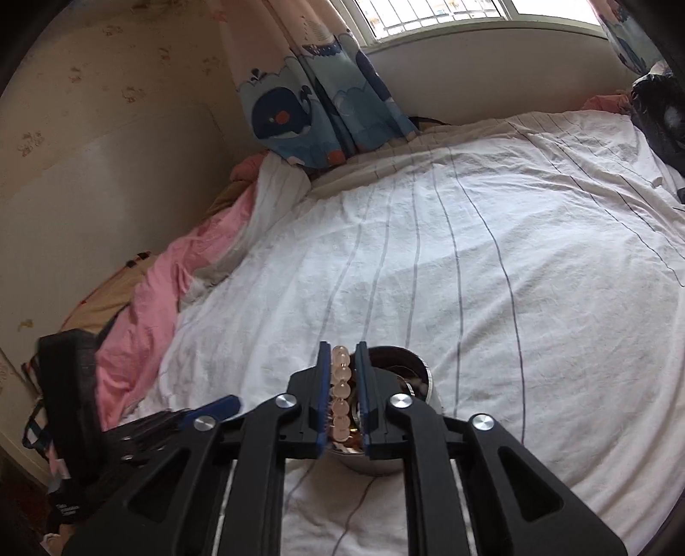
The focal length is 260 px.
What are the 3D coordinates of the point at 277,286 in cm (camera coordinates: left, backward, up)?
(11.4, -44.3, 0.2)

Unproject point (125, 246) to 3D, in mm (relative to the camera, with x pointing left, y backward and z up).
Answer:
(755, -675, 142)

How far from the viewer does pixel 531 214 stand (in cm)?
31.2

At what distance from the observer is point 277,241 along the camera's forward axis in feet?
2.094

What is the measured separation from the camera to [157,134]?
0.755 meters

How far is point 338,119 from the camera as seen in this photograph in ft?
2.516

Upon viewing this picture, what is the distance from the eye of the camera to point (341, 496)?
0.505 ft

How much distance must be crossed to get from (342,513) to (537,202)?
48.4 centimetres

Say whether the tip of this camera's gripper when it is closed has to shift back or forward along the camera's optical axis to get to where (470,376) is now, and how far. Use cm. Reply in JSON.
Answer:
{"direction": "forward", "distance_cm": 5.7}

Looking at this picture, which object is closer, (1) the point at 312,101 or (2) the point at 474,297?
(2) the point at 474,297

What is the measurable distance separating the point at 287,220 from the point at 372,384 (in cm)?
68.7

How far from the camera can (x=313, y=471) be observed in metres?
0.177

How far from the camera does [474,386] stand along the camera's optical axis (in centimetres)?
17.6

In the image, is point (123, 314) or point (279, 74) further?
point (279, 74)

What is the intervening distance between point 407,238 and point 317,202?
414 millimetres

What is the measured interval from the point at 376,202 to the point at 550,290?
445 mm

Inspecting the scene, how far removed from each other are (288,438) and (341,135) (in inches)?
36.41

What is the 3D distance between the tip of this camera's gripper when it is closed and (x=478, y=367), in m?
0.126

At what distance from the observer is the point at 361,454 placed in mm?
143

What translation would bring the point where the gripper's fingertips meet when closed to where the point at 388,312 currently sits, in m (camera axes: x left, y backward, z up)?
(-0.050, -0.167, 0.008)

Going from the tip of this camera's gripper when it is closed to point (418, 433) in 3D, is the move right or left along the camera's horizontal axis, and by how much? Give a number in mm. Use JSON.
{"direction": "right", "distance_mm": 19}

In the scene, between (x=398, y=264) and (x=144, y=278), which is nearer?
(x=398, y=264)

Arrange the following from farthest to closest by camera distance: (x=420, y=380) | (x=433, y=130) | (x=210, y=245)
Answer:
(x=433, y=130), (x=210, y=245), (x=420, y=380)

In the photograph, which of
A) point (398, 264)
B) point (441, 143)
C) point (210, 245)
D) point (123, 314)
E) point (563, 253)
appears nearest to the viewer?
point (563, 253)

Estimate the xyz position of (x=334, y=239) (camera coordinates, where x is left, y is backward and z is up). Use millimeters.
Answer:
(19, -512, 94)

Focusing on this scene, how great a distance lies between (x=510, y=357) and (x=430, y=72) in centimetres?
96.4

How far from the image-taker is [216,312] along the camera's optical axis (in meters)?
0.455
